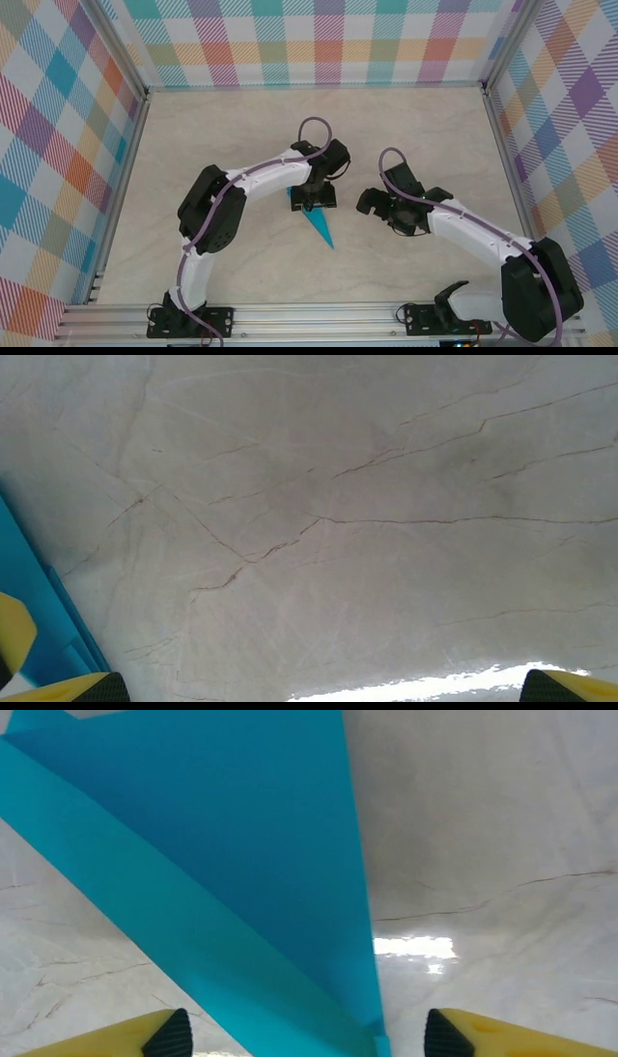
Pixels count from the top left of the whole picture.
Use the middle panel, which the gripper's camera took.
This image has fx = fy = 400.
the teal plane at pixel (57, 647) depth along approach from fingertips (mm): 80
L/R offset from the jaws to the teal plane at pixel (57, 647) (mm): left 127
